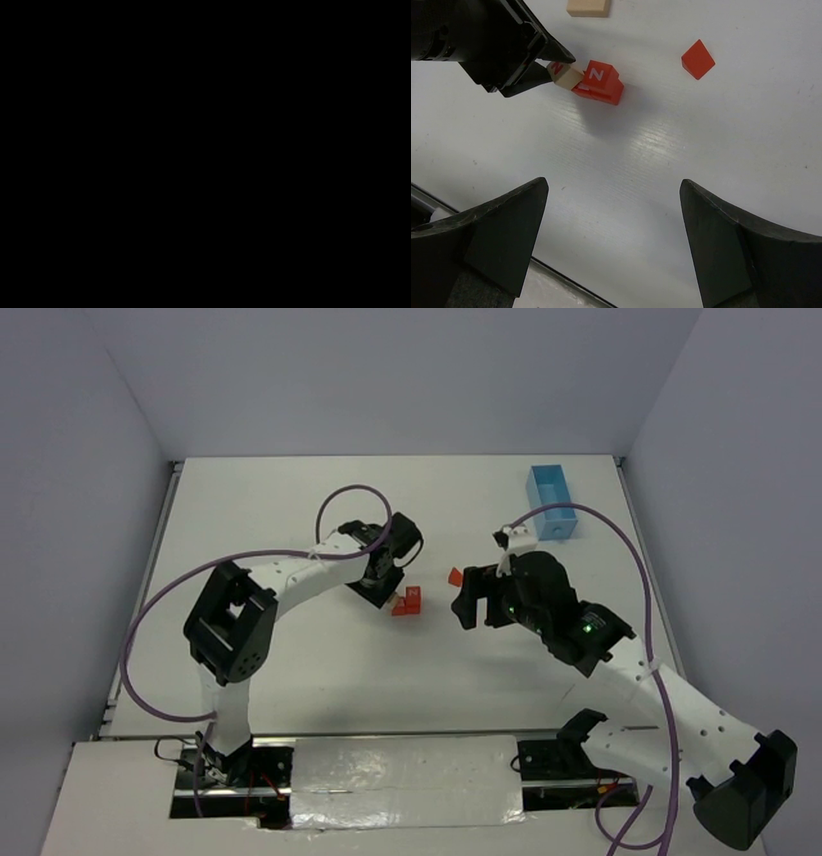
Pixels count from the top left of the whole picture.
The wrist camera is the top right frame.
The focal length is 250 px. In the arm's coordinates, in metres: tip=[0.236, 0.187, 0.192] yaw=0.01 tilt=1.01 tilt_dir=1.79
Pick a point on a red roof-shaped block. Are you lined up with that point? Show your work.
Red roof-shaped block: at (697, 59)
Where the gripper would land if lowered vertically: (661, 181)
Gap right in the picture ≈ 0.048 m
Gap up in the picture ≈ 0.146 m
Picture right, in the arm's axes = (cos(yaw), sin(yaw)) = (cos(0.01), sin(0.01)) = (1.000, 0.010)
Picture up, in the arm's axes = (-sin(yaw), cos(yaw)) = (-0.010, 1.000)
Move = gap right · picture right + gap up · picture up = 0.048 · (1.000, 0.010) + 0.146 · (-0.010, 1.000) = (0.047, 0.146) m
Goal = tip + move = (0.236, 0.187) + (0.047, 0.146) = (0.283, 0.333) m
Length of the move = √(0.047² + 0.146²) = 0.153 m
Lined up (within 0.02 m)? 0.153 ≥ 0.02, so no
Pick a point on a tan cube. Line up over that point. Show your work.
Tan cube: at (567, 77)
Where the gripper would land if lowered vertically: (661, 181)
Gap right in the picture ≈ -0.100 m
Gap up in the picture ≈ 0.122 m
Picture right, in the arm's axes = (cos(yaw), sin(yaw)) = (cos(0.01), sin(0.01)) = (1.000, 0.010)
Picture up, in the arm's axes = (-sin(yaw), cos(yaw)) = (-0.010, 1.000)
Move = gap right · picture right + gap up · picture up = -0.100 · (1.000, 0.010) + 0.122 · (-0.010, 1.000) = (-0.101, 0.121) m
Goal = tip + move = (0.236, 0.187) + (-0.101, 0.121) = (0.135, 0.308) m
Length of the move = √((-0.101)² + 0.121²) = 0.158 m
Already lined up (within 0.02 m)? 0.158 ≥ 0.02, so no
